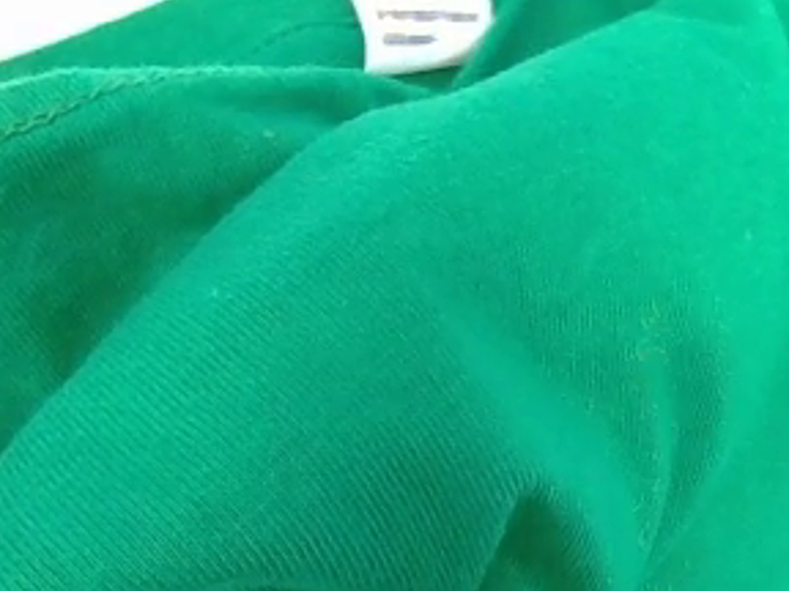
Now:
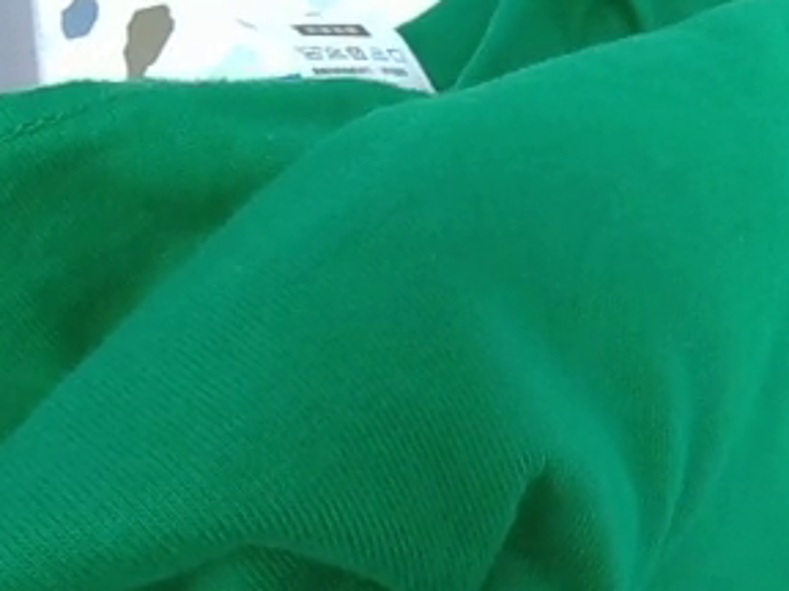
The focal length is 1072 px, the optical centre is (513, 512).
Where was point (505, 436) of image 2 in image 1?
moved
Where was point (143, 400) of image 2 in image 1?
moved
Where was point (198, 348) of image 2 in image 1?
moved
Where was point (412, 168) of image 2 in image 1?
moved
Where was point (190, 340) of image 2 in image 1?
moved
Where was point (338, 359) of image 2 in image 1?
moved
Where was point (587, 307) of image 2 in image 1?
moved
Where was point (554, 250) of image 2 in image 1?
moved
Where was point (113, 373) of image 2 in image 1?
moved
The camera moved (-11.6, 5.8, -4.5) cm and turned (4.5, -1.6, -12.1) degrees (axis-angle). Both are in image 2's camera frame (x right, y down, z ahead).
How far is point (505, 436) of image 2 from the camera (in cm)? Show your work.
In image 1: it moved, so can't triangulate
Depth by eye ≈ 10.8 cm
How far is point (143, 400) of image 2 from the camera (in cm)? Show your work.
In image 1: it moved, so can't triangulate
Depth by eye ≈ 9.9 cm
